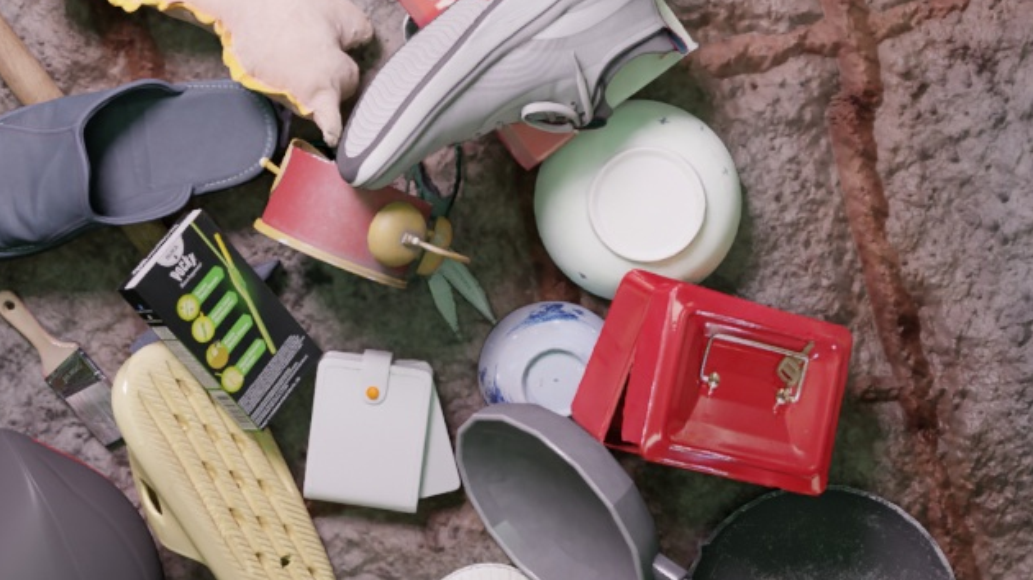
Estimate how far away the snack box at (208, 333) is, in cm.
108.8
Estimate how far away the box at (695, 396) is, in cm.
106.1
